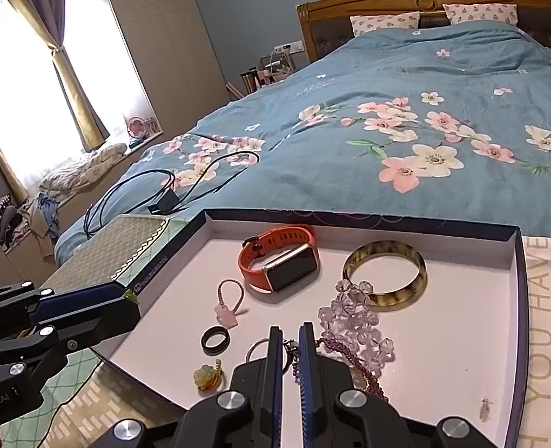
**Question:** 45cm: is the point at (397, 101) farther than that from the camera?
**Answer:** Yes

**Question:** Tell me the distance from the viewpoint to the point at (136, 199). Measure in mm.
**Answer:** Somewhere near 826mm.

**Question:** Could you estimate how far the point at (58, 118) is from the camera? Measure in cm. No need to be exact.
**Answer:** The point at (58, 118) sits about 206cm away.

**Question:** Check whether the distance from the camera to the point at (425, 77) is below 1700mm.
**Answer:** Yes

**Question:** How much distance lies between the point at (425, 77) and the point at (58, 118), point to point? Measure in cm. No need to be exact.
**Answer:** roughly 245cm

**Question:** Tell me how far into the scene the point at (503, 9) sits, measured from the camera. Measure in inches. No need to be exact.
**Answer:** Around 48in.

